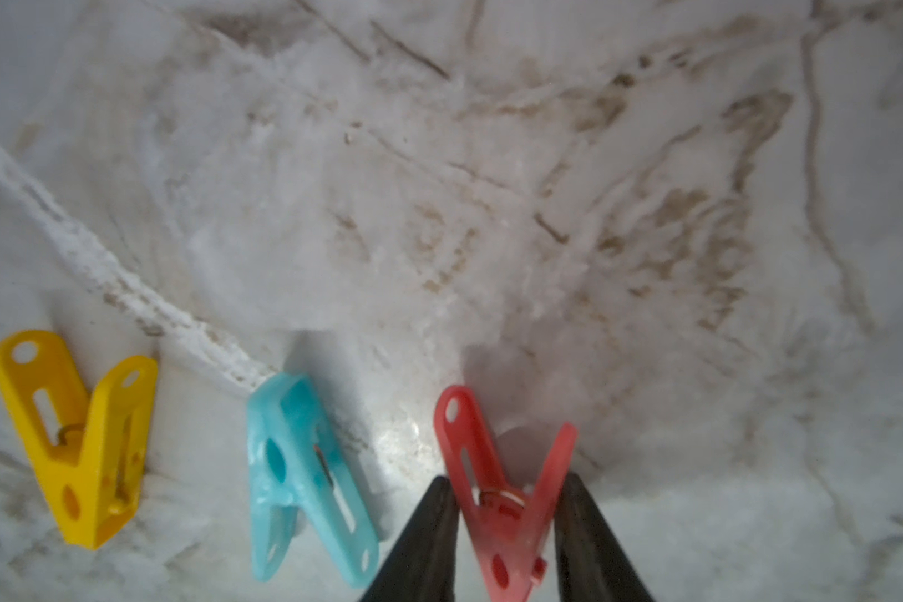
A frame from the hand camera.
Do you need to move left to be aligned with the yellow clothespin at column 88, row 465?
yes
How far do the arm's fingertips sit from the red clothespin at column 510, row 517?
8 mm
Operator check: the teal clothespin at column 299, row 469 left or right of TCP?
left
